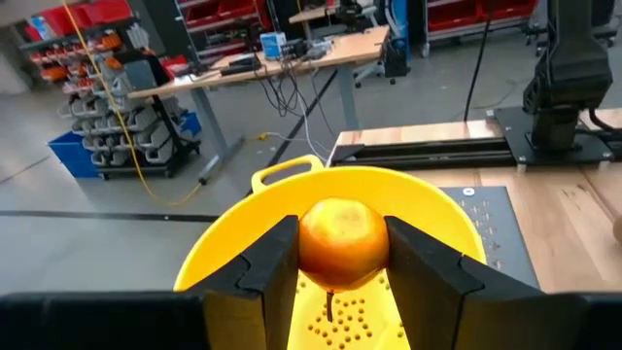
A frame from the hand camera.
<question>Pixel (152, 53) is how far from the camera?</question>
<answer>213.0 centimeters, roughly.</answer>
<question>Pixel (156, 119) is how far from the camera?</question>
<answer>263.8 centimeters, roughly.</answer>
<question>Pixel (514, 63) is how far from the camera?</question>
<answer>313.8 centimeters, roughly.</answer>
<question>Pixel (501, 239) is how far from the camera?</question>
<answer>22.1 centimeters, roughly.</answer>
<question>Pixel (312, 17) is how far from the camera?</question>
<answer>389.4 centimeters, roughly.</answer>
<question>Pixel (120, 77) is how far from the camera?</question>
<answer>225.7 centimeters, roughly.</answer>
